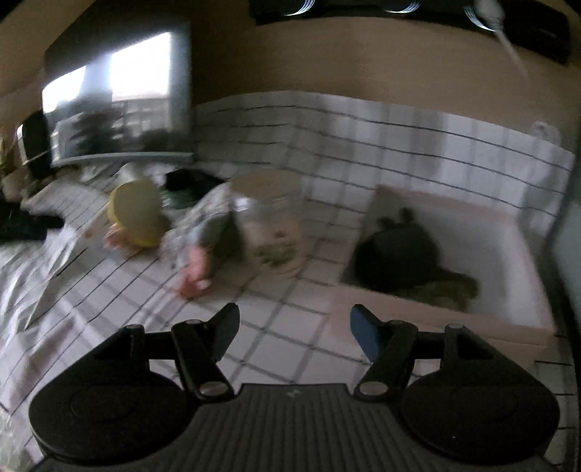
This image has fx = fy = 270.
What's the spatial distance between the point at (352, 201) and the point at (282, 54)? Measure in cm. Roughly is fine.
27 cm

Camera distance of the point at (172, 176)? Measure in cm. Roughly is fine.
32 cm

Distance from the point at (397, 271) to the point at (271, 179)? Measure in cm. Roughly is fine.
16 cm

